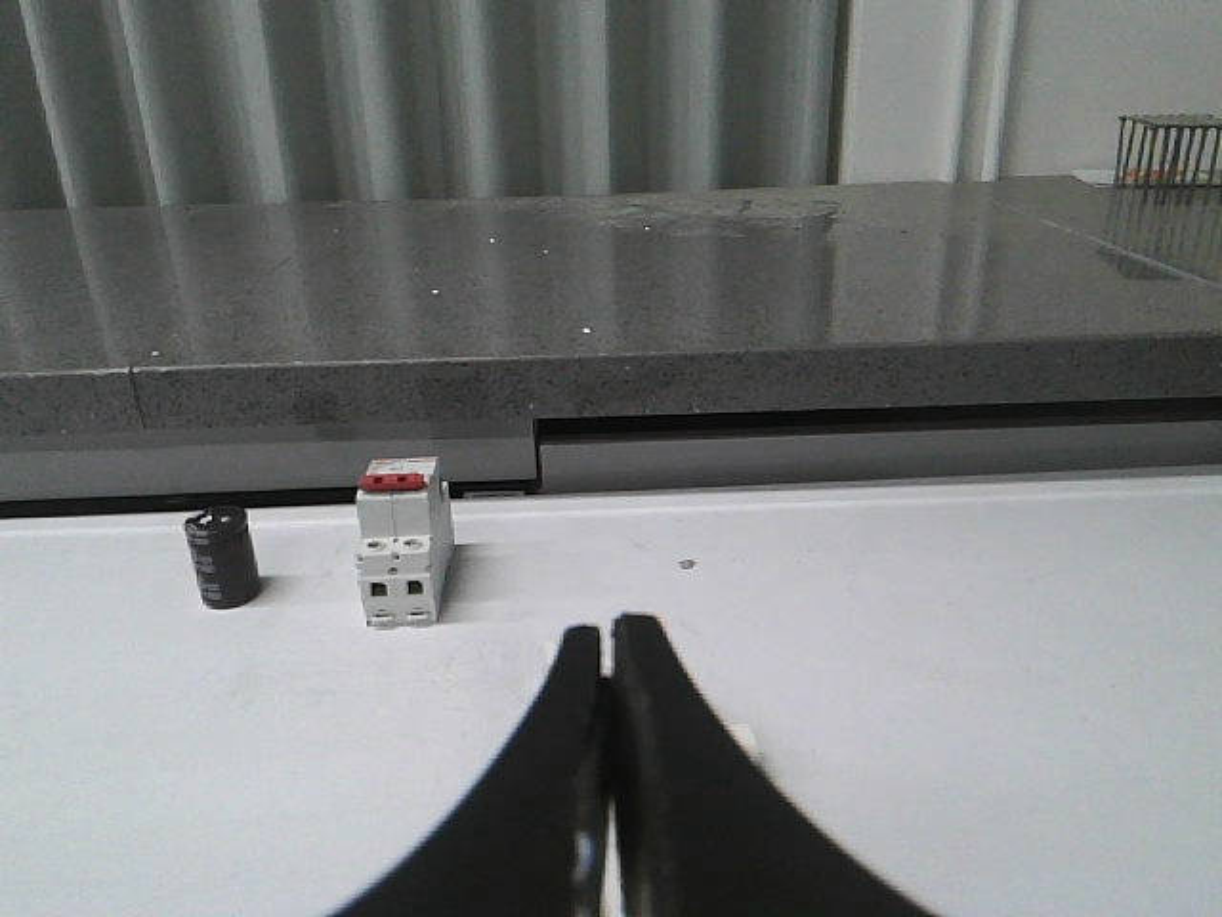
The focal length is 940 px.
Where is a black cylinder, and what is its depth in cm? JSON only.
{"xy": [222, 554], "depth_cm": 47.4}
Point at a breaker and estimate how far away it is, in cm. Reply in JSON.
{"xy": [403, 551], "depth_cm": 45.4}
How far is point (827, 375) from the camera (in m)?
0.55
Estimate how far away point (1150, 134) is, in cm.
101.2
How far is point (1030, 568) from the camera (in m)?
0.50
